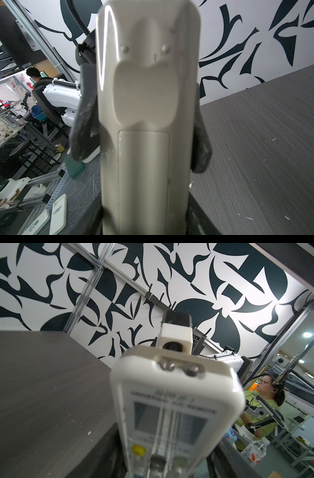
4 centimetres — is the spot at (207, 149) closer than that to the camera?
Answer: Nope
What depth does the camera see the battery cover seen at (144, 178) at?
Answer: 6.1 centimetres
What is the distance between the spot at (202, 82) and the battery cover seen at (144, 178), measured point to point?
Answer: 62.9 centimetres
